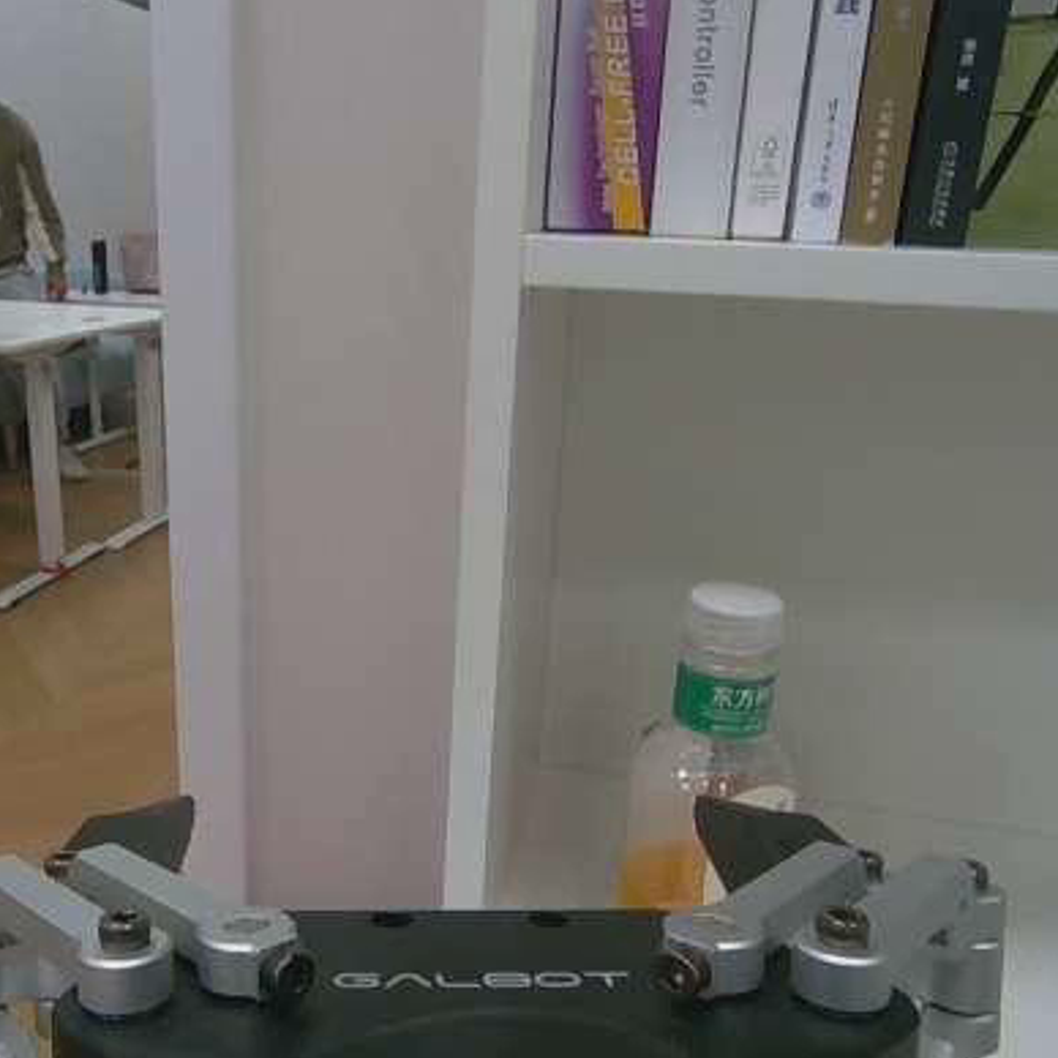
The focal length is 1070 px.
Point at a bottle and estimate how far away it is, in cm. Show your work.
Location: (718, 748)
Endpoints: (642, 741), (783, 756)
Apparent size = sqrt((783 - 642)^2 + (756 - 741)^2) = 142 px
Physical size ≈ 5.9 cm
Distance from the camera = focal length * physical size / apparent size = 1070 * 5.9 / 142 = 44.5 cm
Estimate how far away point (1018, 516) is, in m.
0.601
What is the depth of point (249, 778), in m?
0.787
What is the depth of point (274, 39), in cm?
63.0
